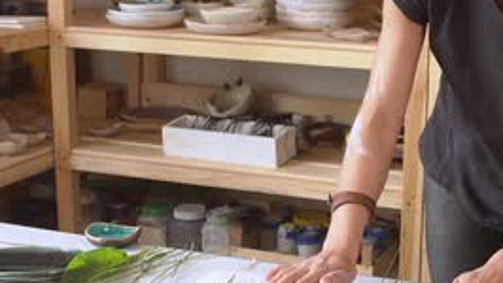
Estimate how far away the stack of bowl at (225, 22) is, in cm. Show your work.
Edge pixels: (183, 19), (267, 21)
Physical span ≈ 22.8 cm
Span in the image = √((267 − 183)² + (21 − 19)²) = 84 px
Focal length ≈ 970 px
Depth = focal length × physical span / span in the image = 970 × 22.8 / 84 = 263.3 cm
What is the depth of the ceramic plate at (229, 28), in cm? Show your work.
Edge pixels: (183, 25), (265, 27)
Physical span ≈ 22.6 cm
Span in the image = √((265 − 183)² + (27 − 25)²) = 82 px
Depth = focal length × physical span / span in the image = 970 × 22.6 / 82 = 267.3 cm
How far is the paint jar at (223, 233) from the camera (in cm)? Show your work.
Edge pixels: (221, 206), (221, 254)
Physical span ≈ 14.6 cm
Span in the image = 254 − 206 = 48 px
Depth = focal length × physical span / span in the image = 970 × 14.6 / 48 = 295.0 cm
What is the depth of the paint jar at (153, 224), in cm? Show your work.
Edge pixels: (153, 201), (153, 246)
Physical span ≈ 13.6 cm
Span in the image = 246 − 201 = 45 px
Depth = focal length × physical span / span in the image = 970 × 13.6 / 45 = 293.2 cm
